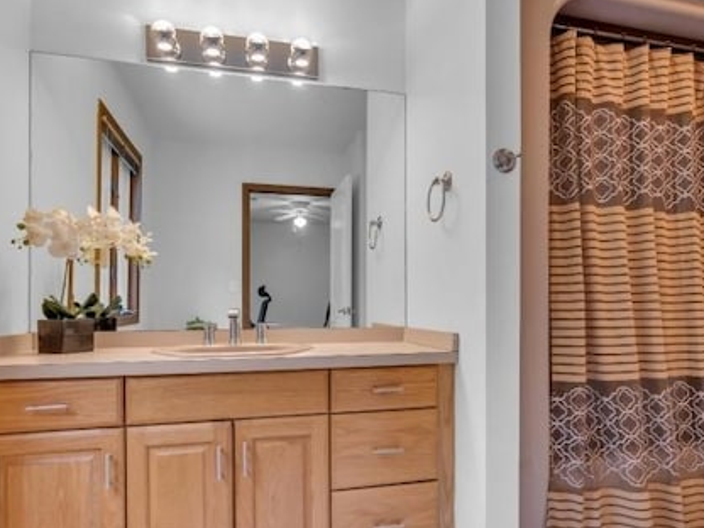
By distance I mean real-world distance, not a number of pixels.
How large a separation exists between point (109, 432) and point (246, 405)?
419 mm

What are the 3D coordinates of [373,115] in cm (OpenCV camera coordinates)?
(10, -68, 247)

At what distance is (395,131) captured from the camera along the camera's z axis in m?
2.46

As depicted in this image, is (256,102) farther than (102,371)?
Yes

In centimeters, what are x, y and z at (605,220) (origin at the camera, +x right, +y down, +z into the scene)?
(90, -15, 182)

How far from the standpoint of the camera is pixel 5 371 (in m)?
1.54

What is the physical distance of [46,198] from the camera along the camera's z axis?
82.8 inches

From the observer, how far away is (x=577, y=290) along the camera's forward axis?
175 cm

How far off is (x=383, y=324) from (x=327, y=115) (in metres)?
0.99

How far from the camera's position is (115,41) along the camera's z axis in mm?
2233

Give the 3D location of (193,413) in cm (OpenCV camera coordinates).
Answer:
(-51, 49, 168)

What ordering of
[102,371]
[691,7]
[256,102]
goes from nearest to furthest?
[102,371], [691,7], [256,102]

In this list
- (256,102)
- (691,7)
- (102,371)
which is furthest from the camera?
(256,102)

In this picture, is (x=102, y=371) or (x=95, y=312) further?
(x=95, y=312)

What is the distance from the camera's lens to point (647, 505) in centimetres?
170

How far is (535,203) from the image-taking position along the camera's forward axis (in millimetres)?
1748

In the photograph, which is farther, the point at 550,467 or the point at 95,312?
the point at 95,312

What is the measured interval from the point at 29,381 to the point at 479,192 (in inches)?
59.3

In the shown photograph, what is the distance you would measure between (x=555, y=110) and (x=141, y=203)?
1683mm

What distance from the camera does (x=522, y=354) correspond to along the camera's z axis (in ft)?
5.64

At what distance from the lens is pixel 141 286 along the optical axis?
221cm

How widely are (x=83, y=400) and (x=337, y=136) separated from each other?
151 cm

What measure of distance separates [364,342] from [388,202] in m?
0.67
